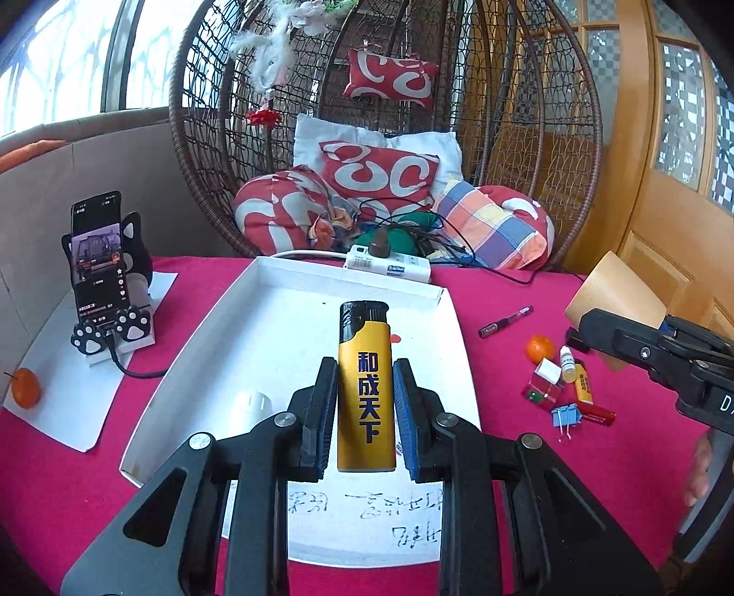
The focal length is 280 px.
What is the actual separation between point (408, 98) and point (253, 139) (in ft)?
1.74

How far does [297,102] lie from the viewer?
727mm

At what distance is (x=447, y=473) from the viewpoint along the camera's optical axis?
0.06 meters

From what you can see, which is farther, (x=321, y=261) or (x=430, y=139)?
(x=430, y=139)

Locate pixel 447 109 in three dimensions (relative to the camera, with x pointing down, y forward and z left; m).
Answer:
(-0.701, 0.838, -0.306)

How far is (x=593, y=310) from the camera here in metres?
0.10

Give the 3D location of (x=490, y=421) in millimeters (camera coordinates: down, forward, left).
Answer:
(119, 239, -124)

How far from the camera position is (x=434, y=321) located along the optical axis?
353 mm

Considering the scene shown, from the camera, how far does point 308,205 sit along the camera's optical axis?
0.49m

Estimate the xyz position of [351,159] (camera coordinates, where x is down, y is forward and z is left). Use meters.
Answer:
(-0.406, 0.747, 0.035)

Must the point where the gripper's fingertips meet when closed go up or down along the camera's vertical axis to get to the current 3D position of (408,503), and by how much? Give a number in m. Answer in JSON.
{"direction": "down", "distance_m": 0.117}

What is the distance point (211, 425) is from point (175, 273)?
0.26 metres

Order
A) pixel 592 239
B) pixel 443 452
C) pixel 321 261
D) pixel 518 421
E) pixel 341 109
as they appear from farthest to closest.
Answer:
pixel 341 109 > pixel 592 239 > pixel 321 261 > pixel 518 421 > pixel 443 452

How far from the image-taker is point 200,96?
1.213 feet

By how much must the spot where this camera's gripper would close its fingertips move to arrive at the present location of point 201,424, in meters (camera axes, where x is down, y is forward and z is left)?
(0.070, 0.063, 0.136)

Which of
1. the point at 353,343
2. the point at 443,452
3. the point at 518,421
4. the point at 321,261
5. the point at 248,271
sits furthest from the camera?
the point at 321,261

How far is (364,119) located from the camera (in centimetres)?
87.3

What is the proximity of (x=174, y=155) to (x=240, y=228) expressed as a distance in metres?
0.40

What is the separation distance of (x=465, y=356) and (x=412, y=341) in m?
0.08

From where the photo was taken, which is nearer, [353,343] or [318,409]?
[318,409]

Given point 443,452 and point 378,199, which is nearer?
point 443,452

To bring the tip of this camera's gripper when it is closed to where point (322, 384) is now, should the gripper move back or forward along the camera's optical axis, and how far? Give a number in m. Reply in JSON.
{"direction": "back", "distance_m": 0.032}

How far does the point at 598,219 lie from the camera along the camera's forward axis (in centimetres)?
56.8

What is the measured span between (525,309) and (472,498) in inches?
16.22

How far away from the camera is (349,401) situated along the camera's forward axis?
4.29 inches

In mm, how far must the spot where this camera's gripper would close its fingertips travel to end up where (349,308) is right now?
32

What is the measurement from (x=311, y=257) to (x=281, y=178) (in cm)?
18.9
